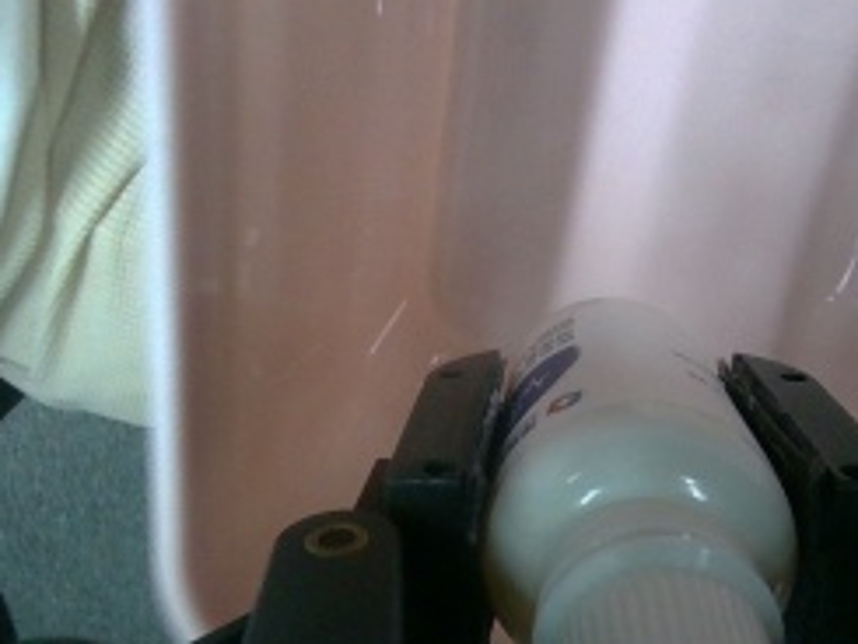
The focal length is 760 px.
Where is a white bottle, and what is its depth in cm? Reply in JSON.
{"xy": [639, 551], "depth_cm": 6.7}
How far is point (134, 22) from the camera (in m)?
0.209
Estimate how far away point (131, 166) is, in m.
0.227
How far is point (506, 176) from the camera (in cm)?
18.7
